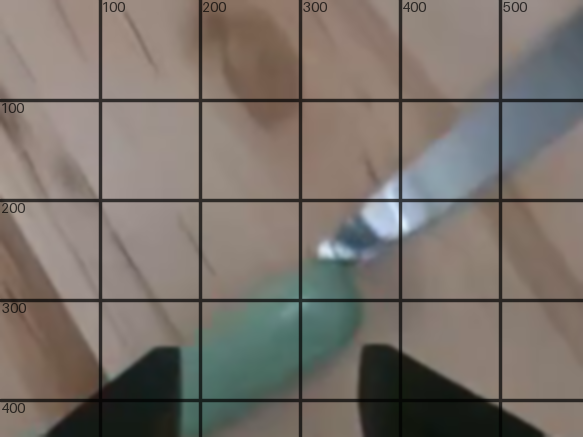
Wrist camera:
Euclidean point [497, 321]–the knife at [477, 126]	0.043 metres.
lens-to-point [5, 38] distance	0.161 metres.
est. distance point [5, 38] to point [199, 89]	0.046 metres.
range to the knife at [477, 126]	0.166 metres.
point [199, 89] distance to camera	0.162 metres.
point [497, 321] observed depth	0.159 metres.
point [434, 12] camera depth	0.170 metres.
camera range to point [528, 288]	0.161 metres.
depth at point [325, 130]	0.163 metres.
